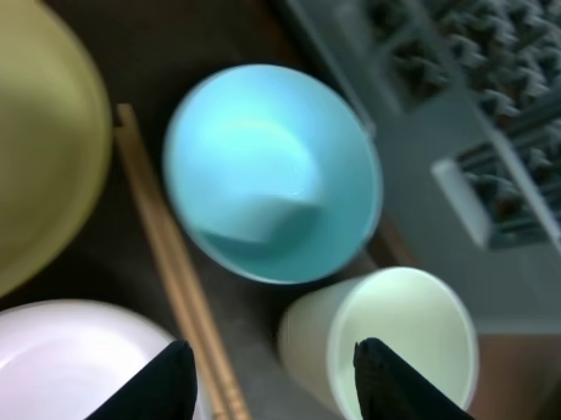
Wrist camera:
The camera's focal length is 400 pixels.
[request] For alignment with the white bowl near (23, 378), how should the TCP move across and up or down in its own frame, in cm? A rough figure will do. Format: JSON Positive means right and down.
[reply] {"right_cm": -11, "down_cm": 7}
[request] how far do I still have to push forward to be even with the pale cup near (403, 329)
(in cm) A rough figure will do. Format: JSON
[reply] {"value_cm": 8}
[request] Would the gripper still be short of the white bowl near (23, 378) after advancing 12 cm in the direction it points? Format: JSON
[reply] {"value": false}
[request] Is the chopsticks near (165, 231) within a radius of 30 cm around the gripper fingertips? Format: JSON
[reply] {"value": true}
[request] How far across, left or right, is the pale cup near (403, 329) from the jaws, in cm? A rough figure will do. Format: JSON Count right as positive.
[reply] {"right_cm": 7}
